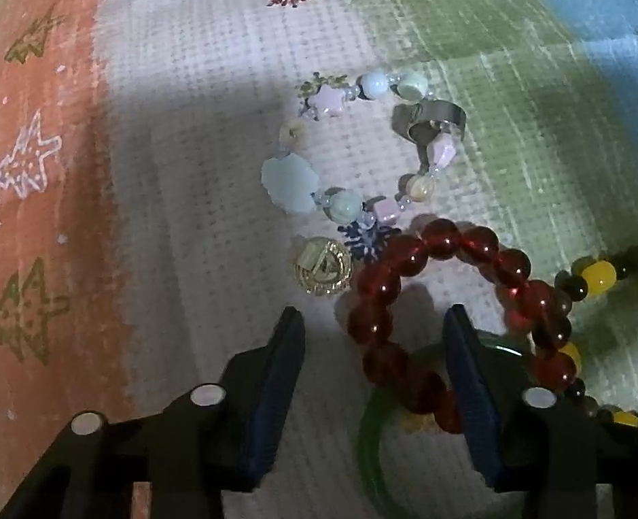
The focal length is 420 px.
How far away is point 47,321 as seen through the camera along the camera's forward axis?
12.8 cm

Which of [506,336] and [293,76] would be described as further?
[293,76]

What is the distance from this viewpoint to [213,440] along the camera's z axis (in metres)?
0.07

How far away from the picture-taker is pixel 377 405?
12.3cm

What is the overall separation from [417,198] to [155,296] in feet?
0.31

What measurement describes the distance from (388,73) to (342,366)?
111 mm

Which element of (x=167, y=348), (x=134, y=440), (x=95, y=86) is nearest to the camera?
(x=134, y=440)

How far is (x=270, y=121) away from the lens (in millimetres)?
147

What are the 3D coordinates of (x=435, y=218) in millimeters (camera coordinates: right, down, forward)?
(39, -14, 138)

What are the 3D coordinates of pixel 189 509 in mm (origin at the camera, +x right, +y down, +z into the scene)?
(-21, 40, 56)

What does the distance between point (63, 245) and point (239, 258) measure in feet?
0.23

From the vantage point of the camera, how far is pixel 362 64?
0.15 meters

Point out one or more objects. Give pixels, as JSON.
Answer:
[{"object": "green bangle", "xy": [434, 490]}, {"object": "yellow-and-dark bead bracelet", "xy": [628, 333]}]

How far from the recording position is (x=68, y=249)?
0.14 meters

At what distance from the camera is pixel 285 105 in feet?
0.49

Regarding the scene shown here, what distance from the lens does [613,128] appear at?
0.15m

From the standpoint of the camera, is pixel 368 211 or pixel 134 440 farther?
pixel 368 211

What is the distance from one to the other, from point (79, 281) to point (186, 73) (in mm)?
90
